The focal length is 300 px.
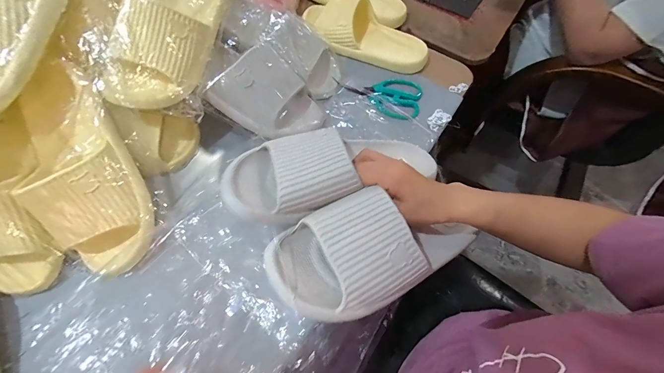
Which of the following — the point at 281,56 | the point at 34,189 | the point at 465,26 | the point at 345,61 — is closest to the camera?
the point at 34,189

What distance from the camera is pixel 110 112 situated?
1.287ft

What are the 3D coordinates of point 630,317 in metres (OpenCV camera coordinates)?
(0.212, 0.093, 0.216)

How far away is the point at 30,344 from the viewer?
13.99 inches

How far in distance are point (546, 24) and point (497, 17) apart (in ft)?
1.05

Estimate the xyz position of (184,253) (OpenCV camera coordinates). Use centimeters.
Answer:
(-19.3, 8.8, 39.8)

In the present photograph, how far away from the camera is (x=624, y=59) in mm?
650

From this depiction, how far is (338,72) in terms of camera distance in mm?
542

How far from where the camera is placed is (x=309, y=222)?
1.010 ft

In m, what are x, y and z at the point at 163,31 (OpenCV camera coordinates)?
(-0.210, -0.193, 0.380)

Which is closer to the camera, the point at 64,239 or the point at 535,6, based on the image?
the point at 64,239

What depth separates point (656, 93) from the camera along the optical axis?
2.139 ft

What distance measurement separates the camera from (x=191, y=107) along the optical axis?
1.256 feet

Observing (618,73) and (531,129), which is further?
(531,129)

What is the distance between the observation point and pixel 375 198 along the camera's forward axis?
1.017 ft

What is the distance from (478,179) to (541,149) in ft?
1.80

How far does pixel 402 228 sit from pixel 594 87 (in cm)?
71.8

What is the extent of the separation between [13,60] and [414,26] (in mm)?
620

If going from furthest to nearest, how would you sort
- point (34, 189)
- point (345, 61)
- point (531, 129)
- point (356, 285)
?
point (531, 129)
point (345, 61)
point (34, 189)
point (356, 285)

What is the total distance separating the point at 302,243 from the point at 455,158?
3.765ft

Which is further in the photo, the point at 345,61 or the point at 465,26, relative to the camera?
the point at 465,26

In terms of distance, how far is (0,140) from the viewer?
1.317 ft

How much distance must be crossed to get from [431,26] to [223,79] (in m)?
0.44
